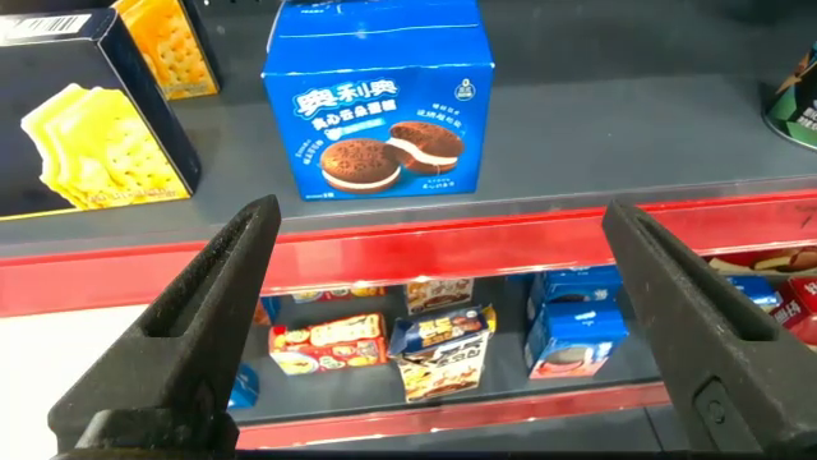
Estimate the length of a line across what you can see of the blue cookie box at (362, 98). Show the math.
True span ≈ 11.3 cm
Opposite edges: (270, 101), (490, 95)
Apparent span = √((490 − 270)² + (101 − 95)²) = 220 px
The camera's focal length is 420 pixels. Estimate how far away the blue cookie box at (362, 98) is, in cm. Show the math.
Distance = focal length × true span / apparent span = 420 × 11.3 / 220 = 21.6 cm
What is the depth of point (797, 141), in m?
0.290
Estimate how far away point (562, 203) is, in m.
0.267
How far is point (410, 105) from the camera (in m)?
0.221
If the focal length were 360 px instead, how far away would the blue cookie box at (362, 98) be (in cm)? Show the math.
Distance = focal length × true span / apparent span = 360 × 11.3 / 220 = 18.5 cm
